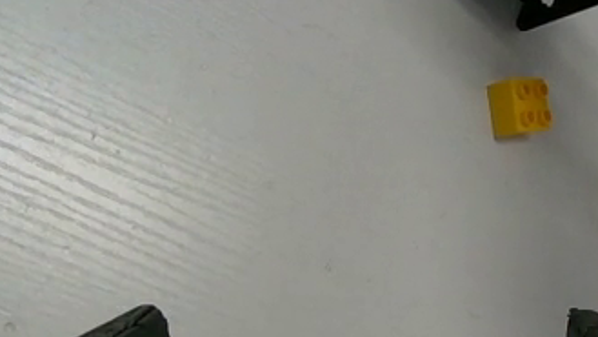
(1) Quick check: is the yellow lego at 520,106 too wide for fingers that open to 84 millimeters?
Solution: no
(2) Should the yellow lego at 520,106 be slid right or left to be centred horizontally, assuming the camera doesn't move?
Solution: left
